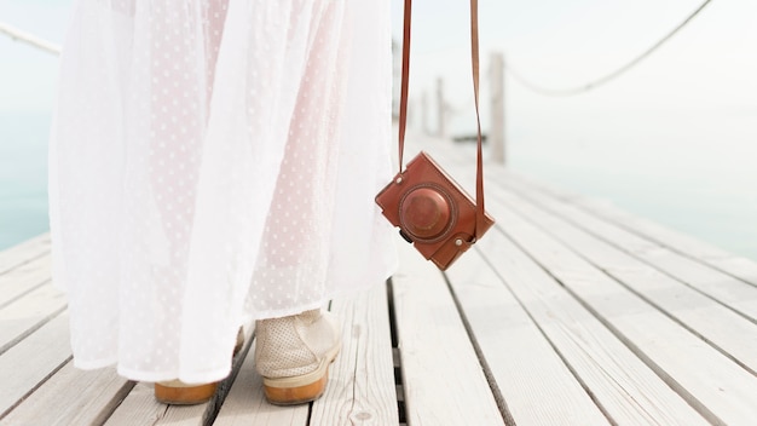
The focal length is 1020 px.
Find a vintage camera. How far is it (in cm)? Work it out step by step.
Position in the image: (432, 211)
Opposite edges: (399, 173), (466, 251)
Apparent span = √((466 - 399)² + (251 - 173)²) = 103 px
Actual span ≈ 13.0 cm
Distance = focal length × actual span / apparent span = 1020 × 13.0 / 103 = 128.7 cm
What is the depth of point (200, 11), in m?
1.157
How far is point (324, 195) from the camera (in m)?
1.266
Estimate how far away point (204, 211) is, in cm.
112.7
